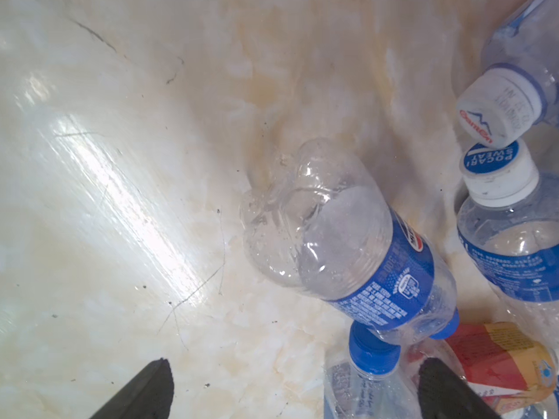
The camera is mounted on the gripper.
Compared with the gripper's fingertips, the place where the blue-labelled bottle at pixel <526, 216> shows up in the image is higher.
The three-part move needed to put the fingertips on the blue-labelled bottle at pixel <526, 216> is 12.0 centimetres right, 1.8 centimetres up and 7.0 centimetres forward.
